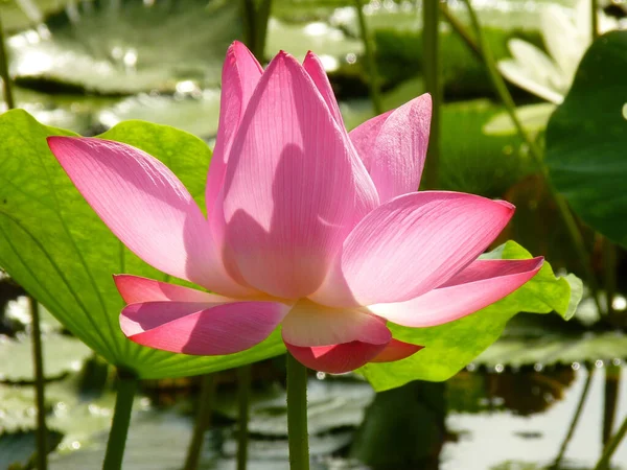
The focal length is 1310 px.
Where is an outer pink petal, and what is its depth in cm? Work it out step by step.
Position in the image: (288, 186)
Edges: (284, 297), (291, 56)
Size in the image = sqrt((291 - 284)**2 + (297 - 56)**2) = 241 px
True size ~ 10.0 cm
Depth = focal length * true size / size in the image = 1310 * 10.0 / 241 = 54.4 cm
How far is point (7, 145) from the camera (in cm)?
64.2
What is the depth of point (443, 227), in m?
0.54
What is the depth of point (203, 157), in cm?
66.5
